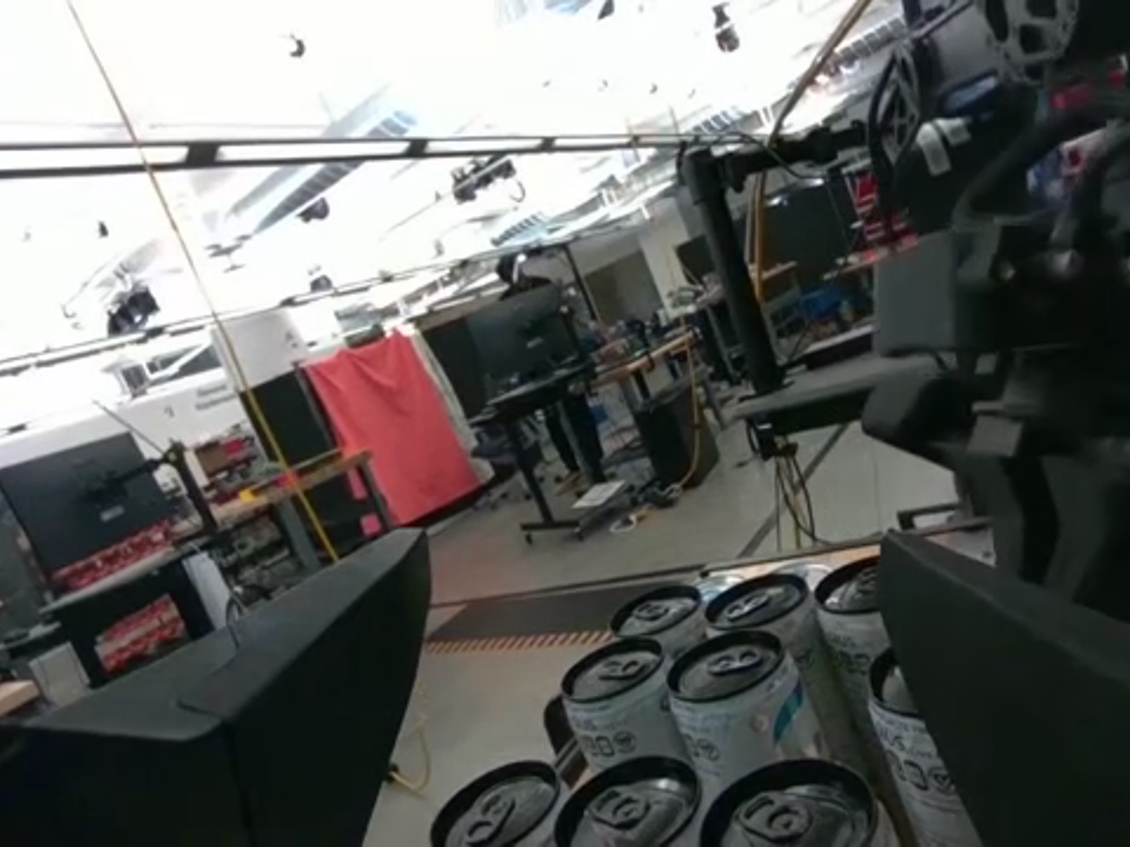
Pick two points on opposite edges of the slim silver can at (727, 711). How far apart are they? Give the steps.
Physical size ~ 5.4 cm
Endpoints: (681, 730), (802, 682)
Size in the image = sqrt((802 - 681)**2 + (730 - 682)**2) = 130 px
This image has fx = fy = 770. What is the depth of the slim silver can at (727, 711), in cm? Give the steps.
Depth = focal length * physical size / size in the image = 770 * 5.4 / 130 = 32.0 cm
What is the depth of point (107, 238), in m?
4.46
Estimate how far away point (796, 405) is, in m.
1.15
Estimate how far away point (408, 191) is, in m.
5.14
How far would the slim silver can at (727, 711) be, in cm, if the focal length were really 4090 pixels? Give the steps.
Depth = focal length * physical size / size in the image = 4090 * 5.4 / 130 = 169.9 cm
